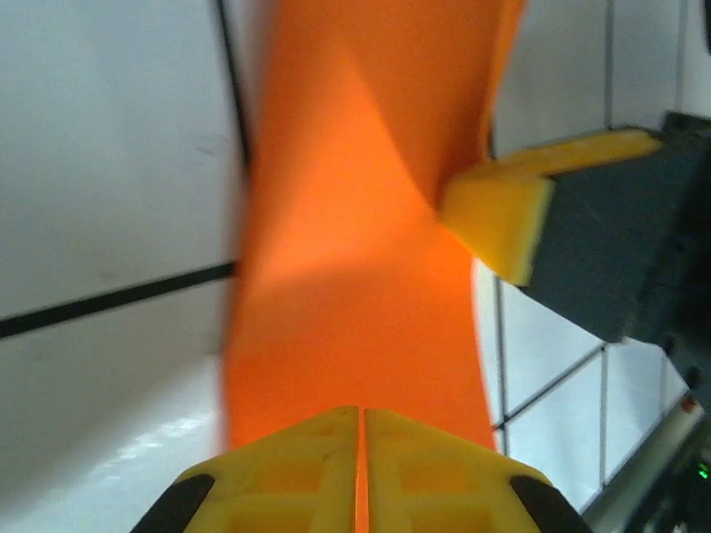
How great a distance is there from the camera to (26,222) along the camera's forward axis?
3.32 inches

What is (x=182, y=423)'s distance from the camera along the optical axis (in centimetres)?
10.8

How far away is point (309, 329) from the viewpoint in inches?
5.02

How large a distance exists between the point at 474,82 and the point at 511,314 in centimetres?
9.7

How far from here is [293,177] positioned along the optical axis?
4.66 inches

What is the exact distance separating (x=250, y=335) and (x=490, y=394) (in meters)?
0.119

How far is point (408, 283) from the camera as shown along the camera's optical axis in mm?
150

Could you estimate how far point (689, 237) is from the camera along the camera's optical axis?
4.69 inches

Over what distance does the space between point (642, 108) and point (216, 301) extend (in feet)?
0.865

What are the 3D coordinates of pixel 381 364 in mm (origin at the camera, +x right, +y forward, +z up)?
(9, 147, -32)

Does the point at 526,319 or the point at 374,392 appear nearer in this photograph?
the point at 374,392

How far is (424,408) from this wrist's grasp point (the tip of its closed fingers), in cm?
7.6

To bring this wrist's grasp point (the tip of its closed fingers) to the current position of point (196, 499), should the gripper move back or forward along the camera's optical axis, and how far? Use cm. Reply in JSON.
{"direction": "back", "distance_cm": 3.5}

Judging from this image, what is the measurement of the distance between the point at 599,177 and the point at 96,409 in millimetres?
134

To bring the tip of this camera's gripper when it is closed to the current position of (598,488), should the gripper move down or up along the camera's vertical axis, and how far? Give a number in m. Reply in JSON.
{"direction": "down", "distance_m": 0.105}

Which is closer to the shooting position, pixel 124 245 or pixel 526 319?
pixel 124 245

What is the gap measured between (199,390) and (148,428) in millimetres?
14

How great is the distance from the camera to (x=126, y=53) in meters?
0.091

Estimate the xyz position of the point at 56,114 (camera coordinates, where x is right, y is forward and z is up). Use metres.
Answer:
(-0.058, 0.085, 0.030)

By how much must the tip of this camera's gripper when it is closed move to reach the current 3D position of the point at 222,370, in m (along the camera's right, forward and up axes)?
(-0.035, 0.019, 0.008)

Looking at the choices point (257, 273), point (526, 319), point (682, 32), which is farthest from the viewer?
point (682, 32)

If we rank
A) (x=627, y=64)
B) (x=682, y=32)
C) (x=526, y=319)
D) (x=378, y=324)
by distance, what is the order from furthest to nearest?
(x=682, y=32) → (x=627, y=64) → (x=526, y=319) → (x=378, y=324)

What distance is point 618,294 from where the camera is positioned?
0.125 meters

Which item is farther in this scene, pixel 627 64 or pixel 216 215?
pixel 627 64

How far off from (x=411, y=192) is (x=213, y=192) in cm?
6.7

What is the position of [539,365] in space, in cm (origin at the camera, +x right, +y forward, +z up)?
(9.0, 21.2, -4.7)

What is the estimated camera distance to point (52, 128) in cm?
8.5
